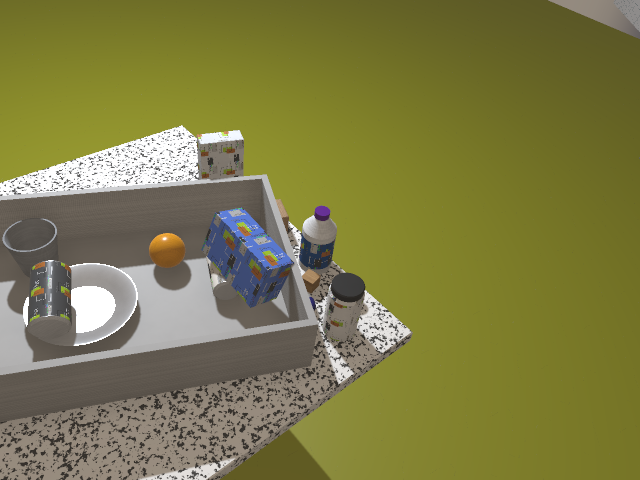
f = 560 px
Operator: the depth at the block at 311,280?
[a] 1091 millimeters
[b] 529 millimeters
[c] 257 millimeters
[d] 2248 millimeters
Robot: a
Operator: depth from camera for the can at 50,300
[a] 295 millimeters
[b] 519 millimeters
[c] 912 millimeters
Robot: c
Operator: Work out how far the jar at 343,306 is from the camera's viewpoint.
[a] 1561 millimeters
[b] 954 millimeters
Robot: b
